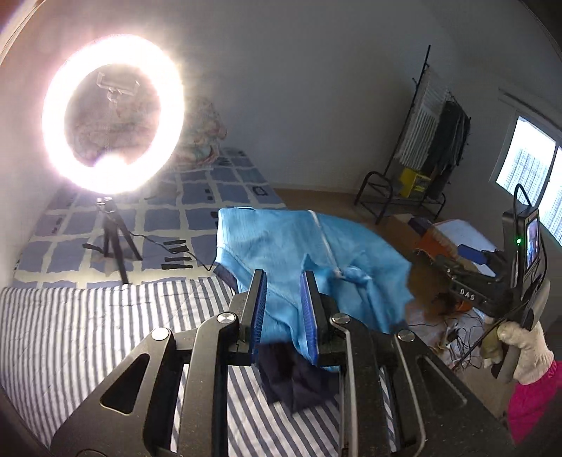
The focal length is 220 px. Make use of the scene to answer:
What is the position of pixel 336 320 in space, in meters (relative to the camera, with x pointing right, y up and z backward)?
(0.021, -0.037, -0.076)

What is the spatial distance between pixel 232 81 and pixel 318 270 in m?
1.145

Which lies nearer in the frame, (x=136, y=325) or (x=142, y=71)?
(x=142, y=71)

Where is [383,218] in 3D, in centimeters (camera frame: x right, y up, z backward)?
(96.7, 6.3, -188.5)

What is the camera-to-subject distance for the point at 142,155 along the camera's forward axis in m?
0.278

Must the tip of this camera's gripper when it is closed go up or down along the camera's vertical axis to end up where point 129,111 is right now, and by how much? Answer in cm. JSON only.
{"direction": "up", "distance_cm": 20.3}

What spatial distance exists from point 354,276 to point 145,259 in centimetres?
45.4

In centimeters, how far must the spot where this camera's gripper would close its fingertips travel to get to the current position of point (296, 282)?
17.2

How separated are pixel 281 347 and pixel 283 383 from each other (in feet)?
0.163

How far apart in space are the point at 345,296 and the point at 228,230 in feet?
0.648

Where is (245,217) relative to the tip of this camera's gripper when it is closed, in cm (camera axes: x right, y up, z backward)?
(-5.4, 4.7, -20.6)

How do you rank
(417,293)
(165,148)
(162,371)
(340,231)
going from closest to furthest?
(162,371) < (165,148) < (340,231) < (417,293)

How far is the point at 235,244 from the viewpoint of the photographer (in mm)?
295

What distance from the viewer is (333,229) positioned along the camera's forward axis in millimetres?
407

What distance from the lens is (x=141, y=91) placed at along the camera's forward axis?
21.9 centimetres

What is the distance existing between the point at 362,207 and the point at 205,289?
1.840 meters

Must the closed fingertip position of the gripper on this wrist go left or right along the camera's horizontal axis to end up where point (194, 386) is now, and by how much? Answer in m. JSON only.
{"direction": "left", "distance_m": 0.024}

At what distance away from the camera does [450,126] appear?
150.3 centimetres

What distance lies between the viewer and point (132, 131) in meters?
0.252

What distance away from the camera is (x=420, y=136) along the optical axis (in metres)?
1.625

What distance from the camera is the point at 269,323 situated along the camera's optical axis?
243 millimetres

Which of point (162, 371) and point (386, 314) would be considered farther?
point (386, 314)

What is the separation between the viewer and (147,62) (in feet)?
0.619

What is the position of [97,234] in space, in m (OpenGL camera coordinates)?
(-0.494, -0.025, -0.431)

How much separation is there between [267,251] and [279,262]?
0.023 metres

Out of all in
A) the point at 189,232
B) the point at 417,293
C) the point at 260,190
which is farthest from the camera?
the point at 417,293
